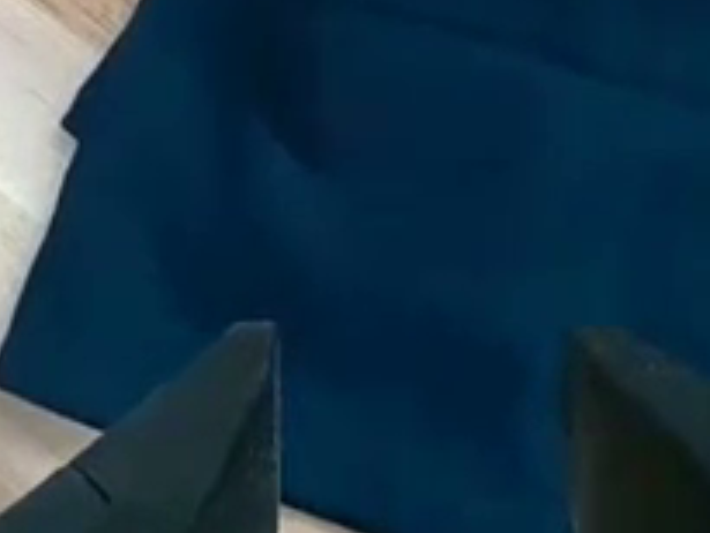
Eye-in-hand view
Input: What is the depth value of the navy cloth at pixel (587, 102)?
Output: About 10.3 in.
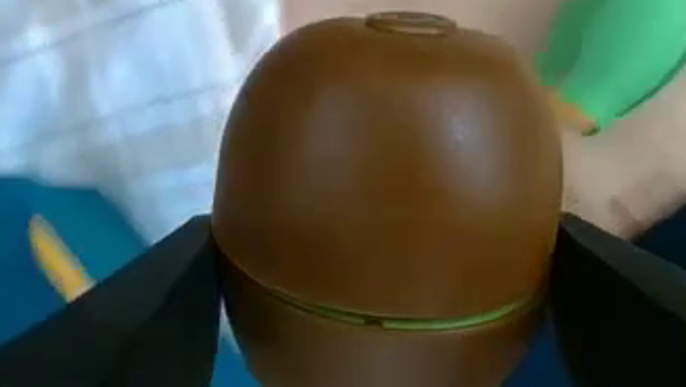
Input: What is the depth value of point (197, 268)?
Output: About 3.5 in.
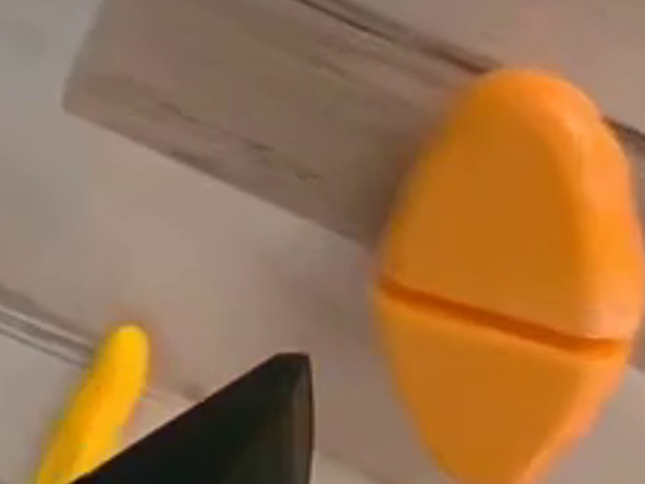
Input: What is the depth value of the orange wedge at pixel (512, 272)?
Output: About 5.7 in.
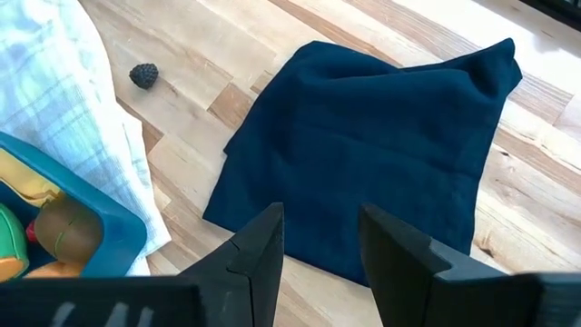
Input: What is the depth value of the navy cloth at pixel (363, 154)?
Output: About 10.4 in.
